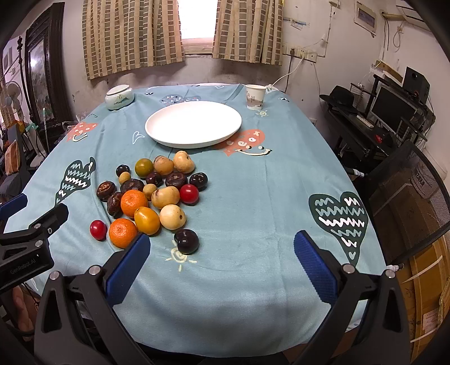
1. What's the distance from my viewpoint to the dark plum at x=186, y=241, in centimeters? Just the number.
21.3
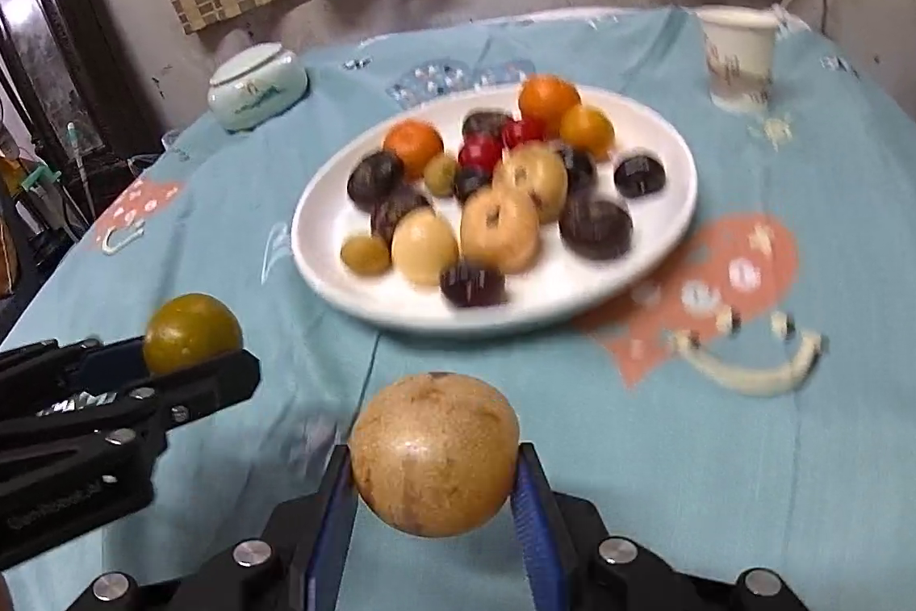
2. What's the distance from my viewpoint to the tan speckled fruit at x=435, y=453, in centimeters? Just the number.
10.3
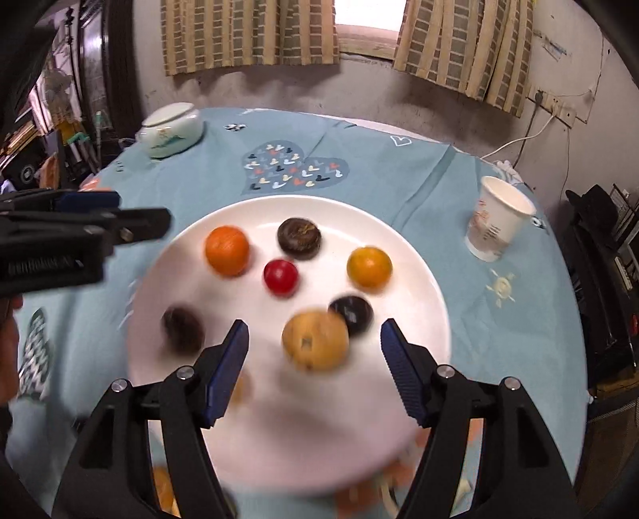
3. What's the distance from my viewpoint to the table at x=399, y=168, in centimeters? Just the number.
34.8
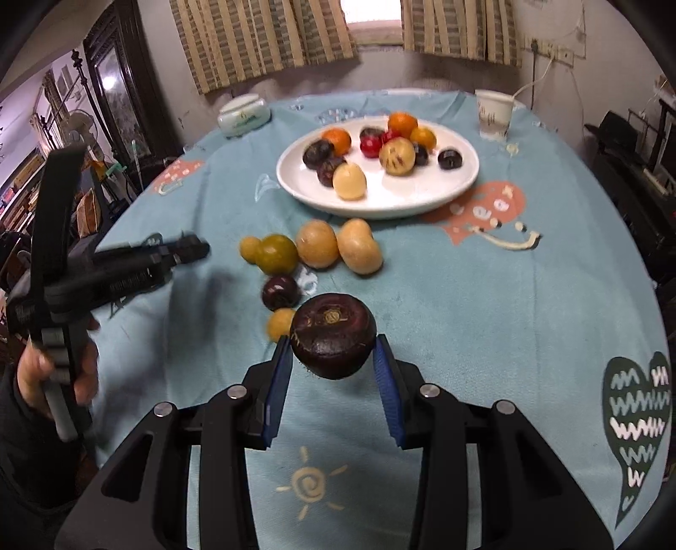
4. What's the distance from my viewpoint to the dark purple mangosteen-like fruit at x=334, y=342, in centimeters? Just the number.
10.8
